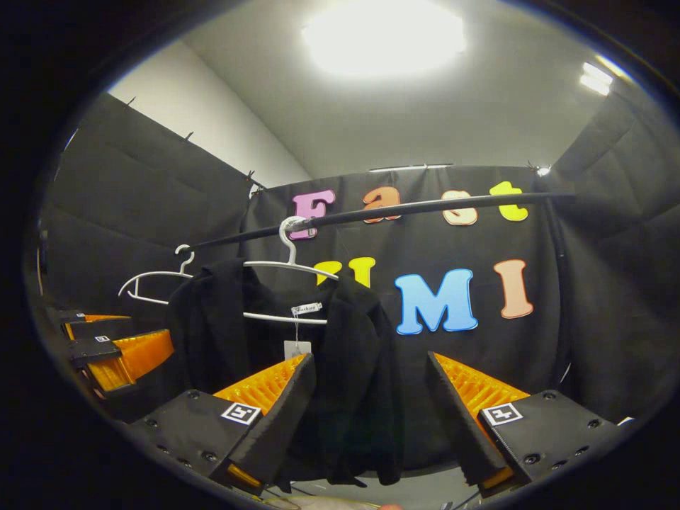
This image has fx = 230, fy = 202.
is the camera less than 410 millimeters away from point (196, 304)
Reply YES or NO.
YES
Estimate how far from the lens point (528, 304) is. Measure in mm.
648 millimeters
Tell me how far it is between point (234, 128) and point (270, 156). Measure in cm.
70.5 centimeters
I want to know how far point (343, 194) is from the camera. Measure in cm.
126.1 centimeters
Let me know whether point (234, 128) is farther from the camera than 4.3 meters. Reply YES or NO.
NO
